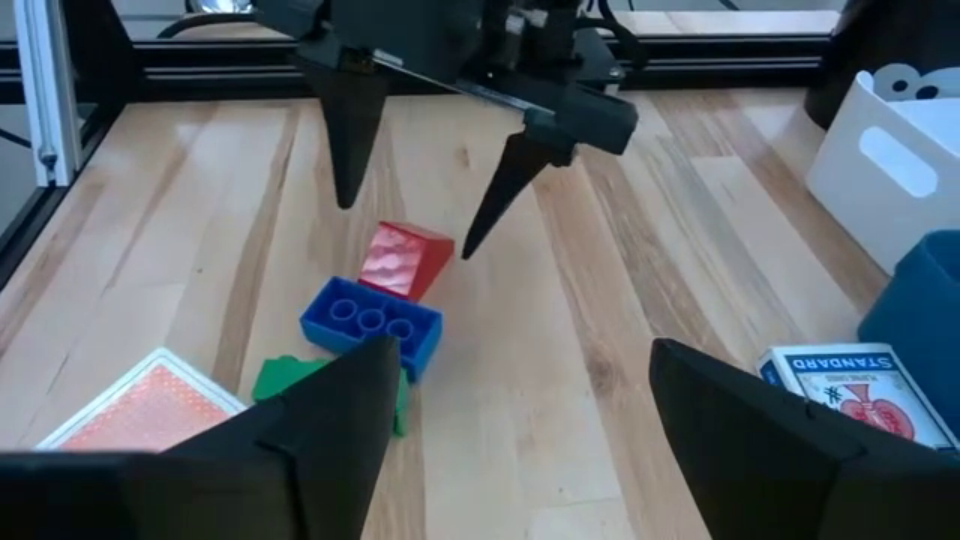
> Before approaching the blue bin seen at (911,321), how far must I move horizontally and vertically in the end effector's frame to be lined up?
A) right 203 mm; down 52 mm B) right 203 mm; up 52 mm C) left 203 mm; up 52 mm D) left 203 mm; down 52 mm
A
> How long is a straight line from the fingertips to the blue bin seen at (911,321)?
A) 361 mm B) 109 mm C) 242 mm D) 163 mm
C
